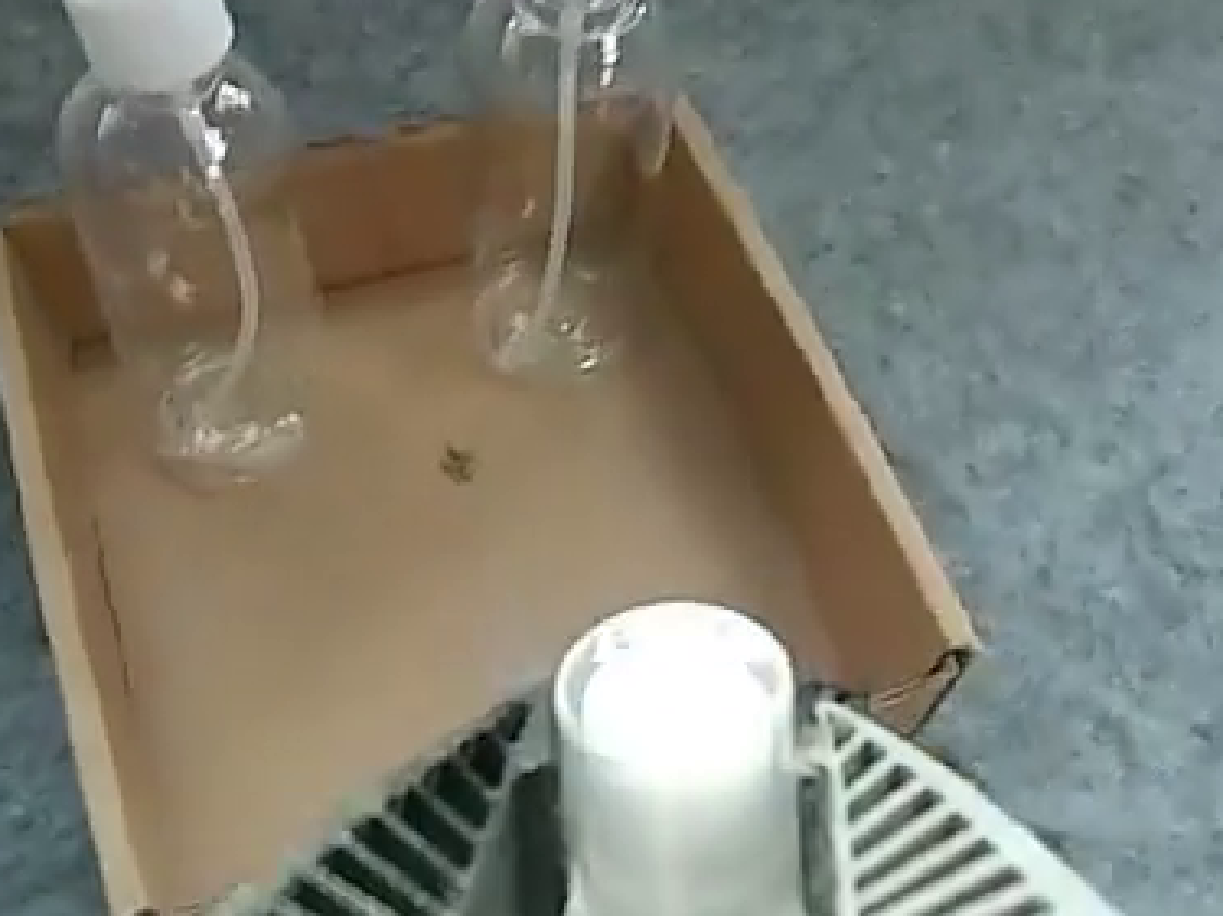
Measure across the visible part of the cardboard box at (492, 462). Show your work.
True span ≈ 19.0 cm
Endpoints: (41, 587), (836, 367)
Apparent span = √((836 - 41)² + (587 - 367)²) = 825 px
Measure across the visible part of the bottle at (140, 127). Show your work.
True span ≈ 4.9 cm
Endpoints: (59, 141), (281, 104)
Apparent span = √((281 - 59)² + (141 - 104)²) = 225 px
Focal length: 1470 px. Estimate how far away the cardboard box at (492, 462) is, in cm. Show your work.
Depth = focal length · true span / apparent span = 1470 · 19.0 / 825 = 33.9 cm
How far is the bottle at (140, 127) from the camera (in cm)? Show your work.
Depth = focal length · true span / apparent span = 1470 · 4.9 / 225 = 32.0 cm
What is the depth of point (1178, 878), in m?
0.340
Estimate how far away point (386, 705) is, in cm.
36.2
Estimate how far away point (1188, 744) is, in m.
0.359
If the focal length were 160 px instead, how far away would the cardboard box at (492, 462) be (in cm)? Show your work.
Depth = focal length · true span / apparent span = 160 · 19.0 / 825 = 3.7 cm
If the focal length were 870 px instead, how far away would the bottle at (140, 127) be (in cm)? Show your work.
Depth = focal length · true span / apparent span = 870 · 4.9 / 225 = 18.9 cm
